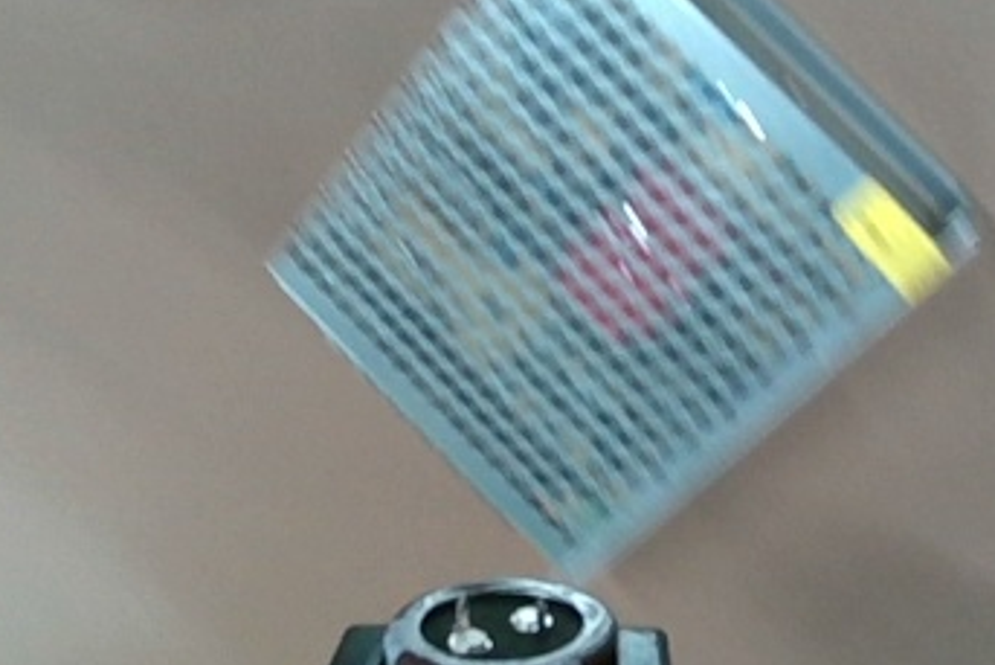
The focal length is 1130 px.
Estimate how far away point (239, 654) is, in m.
0.344
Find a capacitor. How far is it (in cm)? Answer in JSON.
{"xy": [500, 663], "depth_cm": 13.4}
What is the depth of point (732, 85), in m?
0.209
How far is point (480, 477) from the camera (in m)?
0.252
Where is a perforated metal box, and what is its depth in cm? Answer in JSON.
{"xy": [625, 219], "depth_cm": 22.4}
